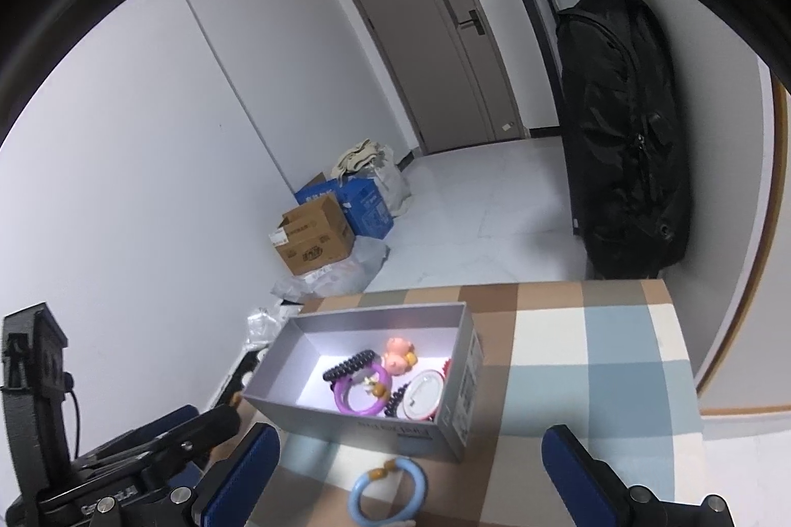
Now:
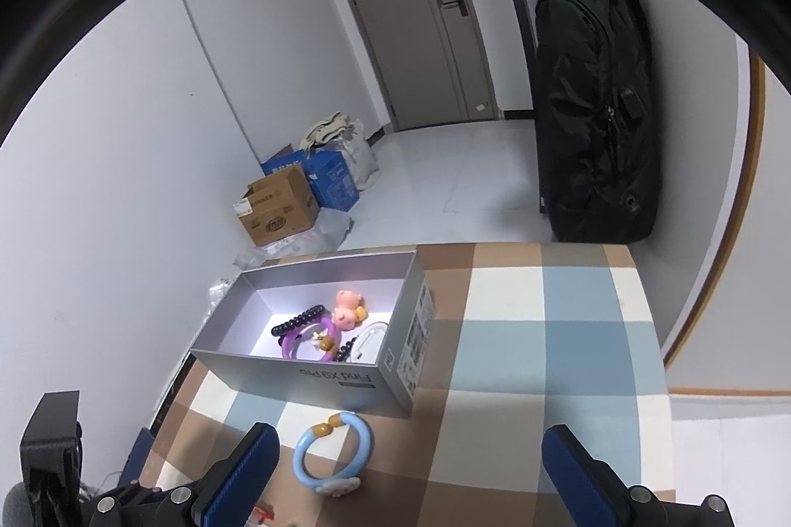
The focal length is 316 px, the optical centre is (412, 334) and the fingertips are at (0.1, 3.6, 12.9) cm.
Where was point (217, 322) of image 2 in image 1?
[267, 368]
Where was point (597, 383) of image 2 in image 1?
[636, 425]
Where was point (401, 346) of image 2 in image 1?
[455, 399]
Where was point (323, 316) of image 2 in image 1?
[373, 361]
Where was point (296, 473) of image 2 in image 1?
[351, 513]
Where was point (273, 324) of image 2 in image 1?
[323, 368]
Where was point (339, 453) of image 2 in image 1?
[394, 496]
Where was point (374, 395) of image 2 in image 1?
[430, 445]
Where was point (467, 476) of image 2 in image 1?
[516, 517]
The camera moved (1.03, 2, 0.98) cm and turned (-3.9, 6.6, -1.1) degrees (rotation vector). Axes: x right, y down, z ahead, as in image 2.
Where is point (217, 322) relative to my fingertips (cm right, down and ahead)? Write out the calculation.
Match in image 1: (267, 368)
Lens distortion: too large to triangulate
Depth ≈ 24.2 cm
Right of the camera ≈ -17.3 cm
Down from the camera ≈ -1.1 cm
Offset = (right, down, depth) - fingertips = (-17.3, -1.1, 24.2) - (0.1, 3.6, 12.9) = (-17.4, -4.7, 11.3) cm
Between the fingers? no
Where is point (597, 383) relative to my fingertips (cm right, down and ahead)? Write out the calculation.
Match in image 1: (636, 425)
Lens distortion: too large to triangulate
Depth ≈ 17.5 cm
Right of the camera ≈ 11.8 cm
Down from the camera ≈ 3.1 cm
Offset = (right, down, depth) - fingertips = (11.8, 3.1, 17.5) - (0.1, 3.6, 12.9) = (11.7, -0.5, 4.6) cm
Between the fingers? no
